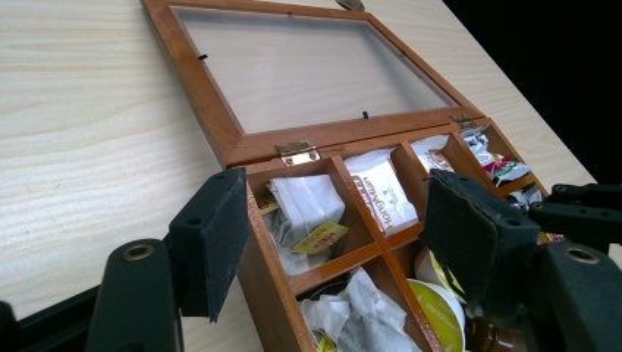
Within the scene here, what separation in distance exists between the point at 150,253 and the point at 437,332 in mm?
159

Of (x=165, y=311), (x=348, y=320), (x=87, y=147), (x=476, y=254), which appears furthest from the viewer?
(x=87, y=147)

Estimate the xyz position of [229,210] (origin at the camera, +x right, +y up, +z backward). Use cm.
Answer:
(-2.1, -0.9, -8.3)

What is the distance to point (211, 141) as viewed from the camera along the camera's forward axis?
17.4cm

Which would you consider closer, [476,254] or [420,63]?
[476,254]

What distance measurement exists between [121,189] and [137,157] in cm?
2.4

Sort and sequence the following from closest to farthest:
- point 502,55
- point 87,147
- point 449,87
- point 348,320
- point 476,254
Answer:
point 476,254
point 348,320
point 87,147
point 449,87
point 502,55

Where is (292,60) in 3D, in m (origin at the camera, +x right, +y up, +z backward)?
(-0.016, 0.110, -0.306)

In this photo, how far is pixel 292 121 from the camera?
10.38 inches

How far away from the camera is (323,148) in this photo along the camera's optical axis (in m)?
0.193

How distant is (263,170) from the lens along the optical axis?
16.7 centimetres

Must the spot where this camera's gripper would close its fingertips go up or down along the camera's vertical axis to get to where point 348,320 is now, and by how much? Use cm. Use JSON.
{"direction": "down", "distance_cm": 6.3}

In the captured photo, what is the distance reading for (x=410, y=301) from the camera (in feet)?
0.533

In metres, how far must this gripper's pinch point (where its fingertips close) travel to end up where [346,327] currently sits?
0.077

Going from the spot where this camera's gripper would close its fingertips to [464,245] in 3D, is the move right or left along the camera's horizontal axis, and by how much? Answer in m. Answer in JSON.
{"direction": "right", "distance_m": 0.028}

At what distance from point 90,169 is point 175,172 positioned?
46 millimetres

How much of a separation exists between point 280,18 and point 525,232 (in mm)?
314

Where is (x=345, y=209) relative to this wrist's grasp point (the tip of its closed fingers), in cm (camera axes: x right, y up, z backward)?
(1.0, -1.3, -7.3)

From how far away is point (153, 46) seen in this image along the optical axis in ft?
0.807

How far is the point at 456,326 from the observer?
16.7cm

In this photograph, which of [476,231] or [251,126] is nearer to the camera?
[476,231]

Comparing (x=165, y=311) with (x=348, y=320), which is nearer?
(x=165, y=311)

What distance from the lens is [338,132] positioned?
210 mm

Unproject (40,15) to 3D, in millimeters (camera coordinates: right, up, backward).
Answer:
(-186, 110, -218)

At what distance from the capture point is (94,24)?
0.233 meters

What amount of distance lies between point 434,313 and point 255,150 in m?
0.132

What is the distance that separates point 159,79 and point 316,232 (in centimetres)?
16.5
